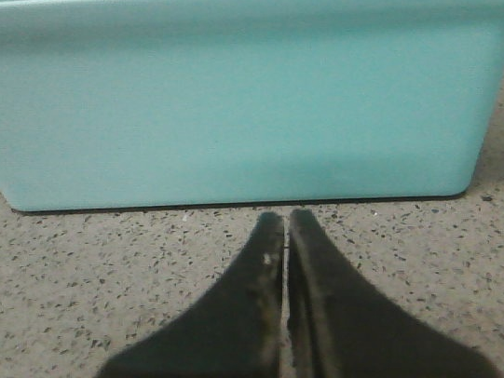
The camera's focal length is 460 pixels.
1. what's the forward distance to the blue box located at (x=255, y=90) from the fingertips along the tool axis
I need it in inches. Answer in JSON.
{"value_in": 3.0}
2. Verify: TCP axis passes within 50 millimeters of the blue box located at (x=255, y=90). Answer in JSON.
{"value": true}
